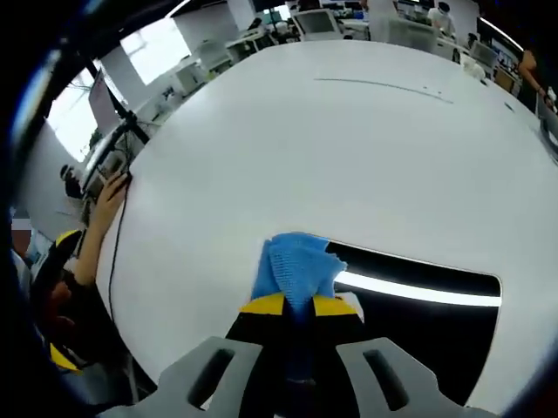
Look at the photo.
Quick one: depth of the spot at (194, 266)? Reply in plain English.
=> About 16.5 cm.
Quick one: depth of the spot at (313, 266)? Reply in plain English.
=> About 10.9 cm.
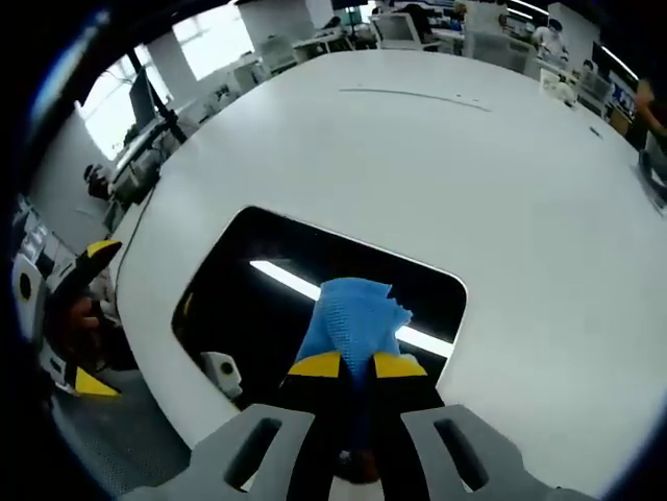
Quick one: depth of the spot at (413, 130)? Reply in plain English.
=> About 23.7 cm.
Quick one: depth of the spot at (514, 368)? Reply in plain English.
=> About 10.2 cm.
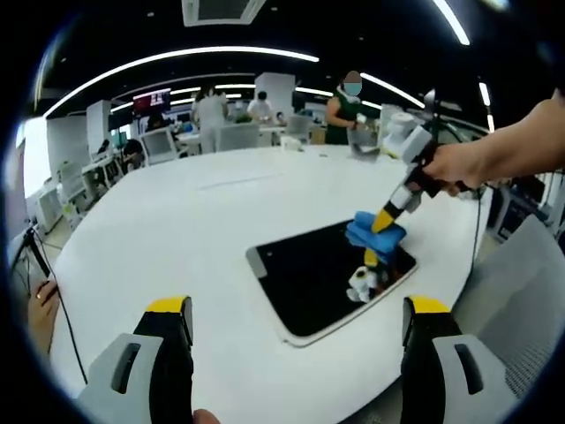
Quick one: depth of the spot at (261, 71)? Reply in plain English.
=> About 439.6 cm.
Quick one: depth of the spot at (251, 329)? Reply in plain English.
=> About 16.5 cm.
